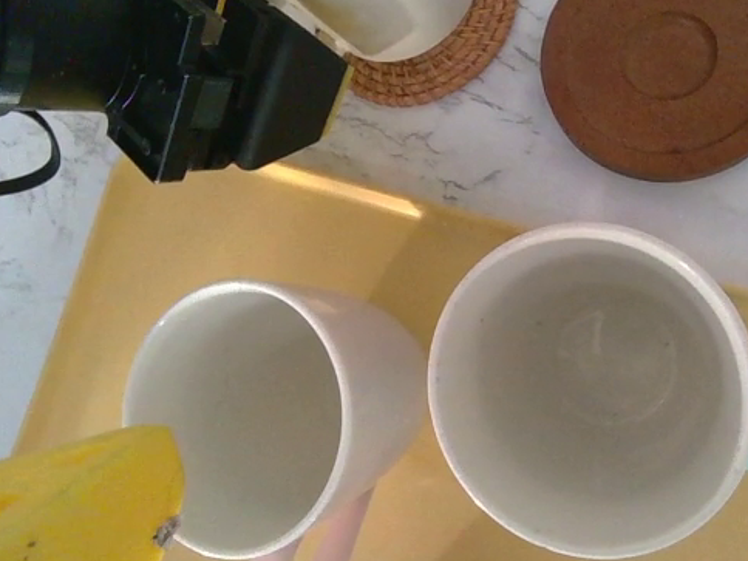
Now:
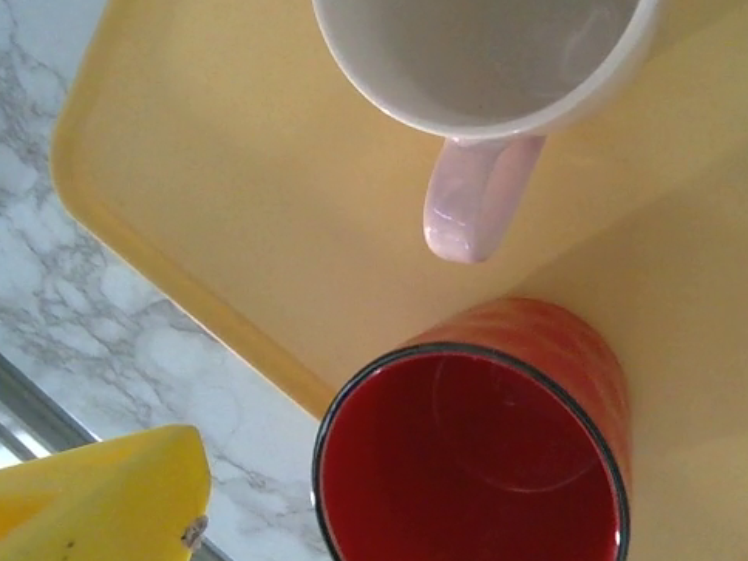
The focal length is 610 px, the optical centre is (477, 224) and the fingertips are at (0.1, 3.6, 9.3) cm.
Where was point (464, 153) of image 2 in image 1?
[269, 557]
